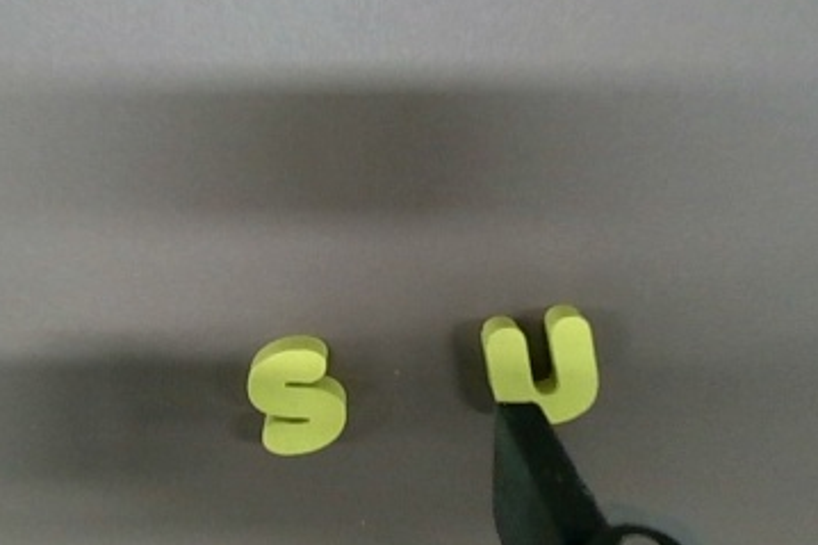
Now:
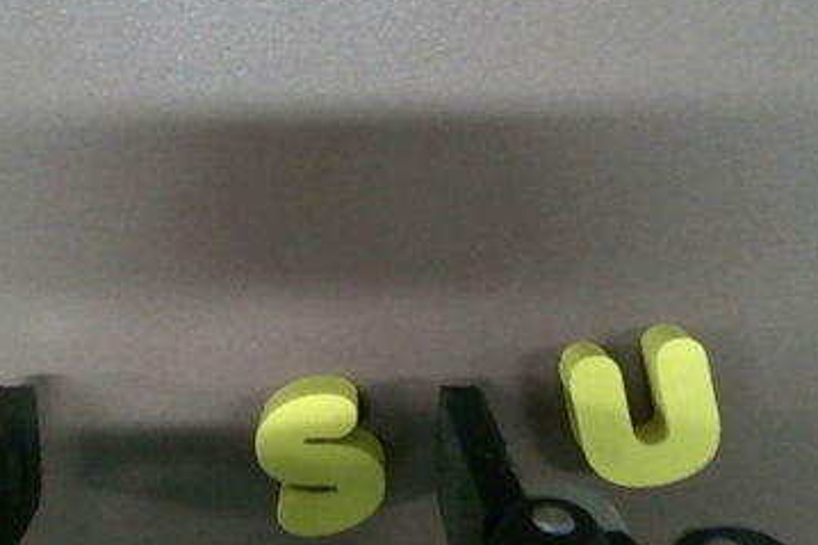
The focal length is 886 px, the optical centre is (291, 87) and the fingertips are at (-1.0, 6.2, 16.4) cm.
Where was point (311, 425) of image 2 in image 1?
[291, 372]
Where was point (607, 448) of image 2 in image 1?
[513, 397]
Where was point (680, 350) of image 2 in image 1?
[571, 325]
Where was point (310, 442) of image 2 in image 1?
[290, 385]
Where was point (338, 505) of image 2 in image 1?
[308, 433]
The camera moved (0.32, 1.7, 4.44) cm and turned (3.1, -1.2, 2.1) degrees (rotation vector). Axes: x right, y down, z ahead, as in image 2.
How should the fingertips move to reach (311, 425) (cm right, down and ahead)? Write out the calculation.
In image 1: (291, 372)
Lens distortion: small
Corrected for the turn = (291, 372) rotated by (-3.1, 1.2, -2.1) degrees = (321, 425)
Disparity in x = 321 - 311 = 10 px
Pixels from centre = 321 - 291 = 30 px
Depth = (focal length · move right - pixels from centre · move ahead) / disparity = (886 · 0.32 - 30 · 4.44) / 10 = (283.52 - 133.2) / 10 = 150.32 / 10 = 15.0 cm
Right of the camera = (x - centre x) · depth / focal length = (311 - 291) · 15.0 / 886 = 0.3 cm
Down from the camera = (y - centre y) · depth / focal length = (425 - 87) · 15.0 / 886 = 5.7 cm
From the fingertips = (right, down, depth) - fingertips = (0.3, 5.7, 15.0) - (-1.0, 6.2, 16.4) = (1.3, -0.5, -1.4) cm
Between the fingers? yes
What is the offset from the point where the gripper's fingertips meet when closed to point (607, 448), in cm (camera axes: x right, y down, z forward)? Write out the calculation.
In image 1: (513, 397)
Lens distortion: small
Corrected for the turn = (513, 397) rotated by (-3.1, 1.2, -2.1) degrees = (550, 445)
Disparity in x = 550 - 607 = -57 px
Pixels from centre = 550 - 291 = 259 px
Depth = (focal length · move right - pixels from centre · move ahead) / disparity = (886 · 0.32 - 259 · 4.44) / (-57) = (283.52 - 1149.96) / (-57) = -866.44 / (-57) = 15.2 cm
Right of the camera = (x - centre x) · depth / focal length = (607 - 291) · 15.2 / 886 = 5.4 cm
Down from the camera = (y - centre y) · depth / focal length = (448 - 87) · 15.2 / 886 = 6.2 cm
From the fingertips = (right, down, depth) - fingertips = (5.4, 6.2, 15.2) - (-1.0, 6.2, 16.4) = (6.4, 0.0, -1.2) cm
Between the fingers? no
